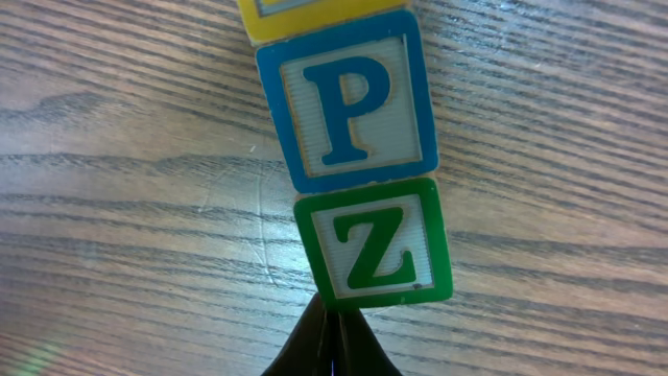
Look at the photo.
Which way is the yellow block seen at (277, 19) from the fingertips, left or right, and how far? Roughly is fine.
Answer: About 0.01 m left, I think.
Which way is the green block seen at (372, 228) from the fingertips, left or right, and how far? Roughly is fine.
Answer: About 0.01 m right, I think.
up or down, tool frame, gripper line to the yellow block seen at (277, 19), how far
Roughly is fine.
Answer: Go 0.07 m up.
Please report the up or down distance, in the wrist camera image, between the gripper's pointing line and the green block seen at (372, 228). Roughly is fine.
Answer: I'd say 0.03 m up.
